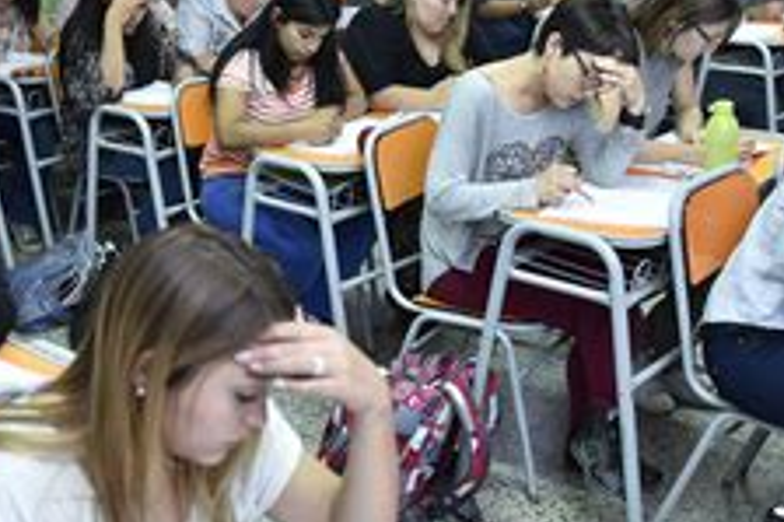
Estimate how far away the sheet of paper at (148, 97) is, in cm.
377.9
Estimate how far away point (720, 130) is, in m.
2.791
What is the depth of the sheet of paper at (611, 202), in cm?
243.4
